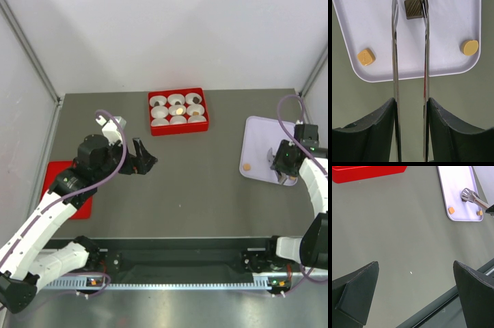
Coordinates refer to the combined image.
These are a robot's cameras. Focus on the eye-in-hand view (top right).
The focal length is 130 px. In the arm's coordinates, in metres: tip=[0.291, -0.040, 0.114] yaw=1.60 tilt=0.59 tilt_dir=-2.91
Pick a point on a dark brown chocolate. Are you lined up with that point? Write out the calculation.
Dark brown chocolate: at (413, 10)
Where the gripper would land: (419, 78)
Offset right in the picture ~ -0.009 m
Offset up in the picture ~ 0.108 m
Picture right, in the arm's axes = (cos(yaw), sin(yaw)) = (cos(1.60), sin(1.60)) = (-0.029, 1.000)
Picture up, in the arm's axes = (-sin(yaw), cos(yaw)) = (-1.000, -0.029)
Move = offset right * picture right + offset up * picture up = -0.009 * (-0.029, 1.000) + 0.108 * (-1.000, -0.029) = (-0.108, -0.012) m
Target = tip + move = (0.291, -0.040) + (-0.108, -0.012) = (0.183, -0.052) m
Distance to move = sqrt((-0.108)**2 + (-0.012)**2) = 0.109 m
Lined up (within 0.02 m)? 0.109 >= 0.02, so no
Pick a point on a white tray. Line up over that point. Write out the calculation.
White tray: at (449, 34)
Where the gripper would land: (419, 78)
Offset right in the picture ~ 0.047 m
Offset up in the picture ~ 0.076 m
Picture right, in the arm's axes = (cos(yaw), sin(yaw)) = (cos(1.60), sin(1.60)) = (-0.029, 1.000)
Picture up, in the arm's axes = (-sin(yaw), cos(yaw)) = (-1.000, -0.029)
Move = offset right * picture right + offset up * picture up = 0.047 * (-0.029, 1.000) + 0.076 * (-1.000, -0.029) = (-0.077, 0.045) m
Target = tip + move = (0.291, -0.040) + (-0.077, 0.045) = (0.214, 0.005) m
Distance to move = sqrt((-0.077)**2 + 0.045**2) = 0.089 m
Lined up before the move (within 0.02 m)? 0.089 >= 0.02, so no
